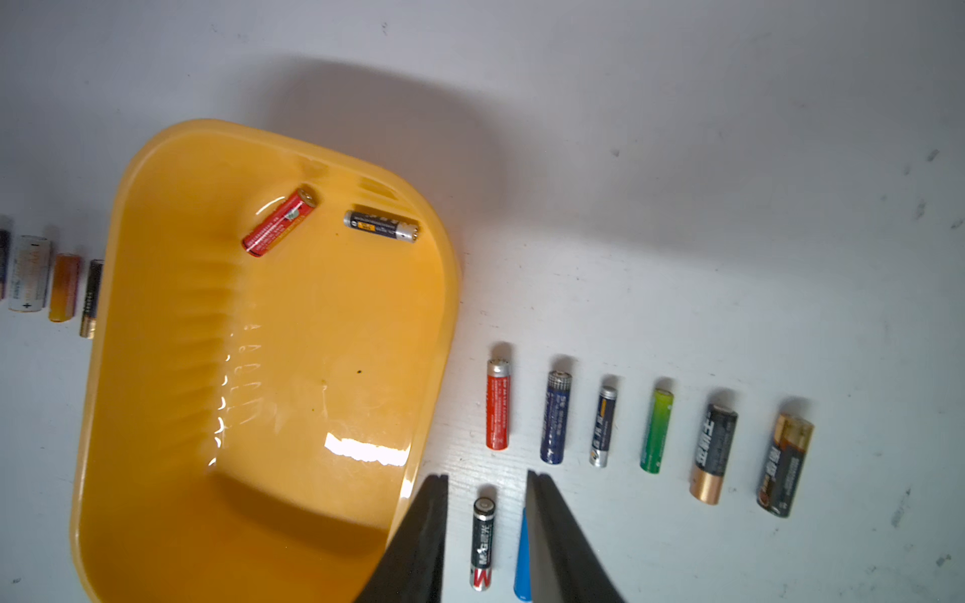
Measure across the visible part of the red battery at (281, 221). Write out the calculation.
Real span ~ 5.2 cm
Edges: (248, 252), (314, 191)
Span in the image = sqrt((314 - 248)**2 + (252 - 191)**2) = 90 px
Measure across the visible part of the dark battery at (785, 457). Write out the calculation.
Real span ~ 4.9 cm
Edges: (770, 512), (797, 417)
Span in the image = sqrt((797 - 770)**2 + (512 - 417)**2) = 99 px
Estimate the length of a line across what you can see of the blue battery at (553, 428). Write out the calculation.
Real span ~ 4.9 cm
Edges: (550, 464), (560, 371)
Span in the image = sqrt((560 - 550)**2 + (464 - 371)**2) = 94 px
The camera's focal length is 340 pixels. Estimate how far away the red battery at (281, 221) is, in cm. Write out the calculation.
Depth = focal length * real span / span in the image = 340 * 5.2 / 90 = 19.6 cm
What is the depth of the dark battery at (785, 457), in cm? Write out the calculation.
Depth = focal length * real span / span in the image = 340 * 4.9 / 99 = 16.8 cm
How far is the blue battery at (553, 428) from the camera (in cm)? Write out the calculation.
Depth = focal length * real span / span in the image = 340 * 4.9 / 94 = 17.7 cm
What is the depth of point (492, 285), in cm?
19.7
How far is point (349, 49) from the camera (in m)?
0.20
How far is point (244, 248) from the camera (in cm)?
20.7
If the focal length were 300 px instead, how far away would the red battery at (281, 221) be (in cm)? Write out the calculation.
Depth = focal length * real span / span in the image = 300 * 5.2 / 90 = 17.3 cm
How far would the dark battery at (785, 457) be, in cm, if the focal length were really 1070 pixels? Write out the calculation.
Depth = focal length * real span / span in the image = 1070 * 4.9 / 99 = 53.0 cm
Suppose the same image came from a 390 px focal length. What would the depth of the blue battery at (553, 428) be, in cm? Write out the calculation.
Depth = focal length * real span / span in the image = 390 * 4.9 / 94 = 20.3 cm
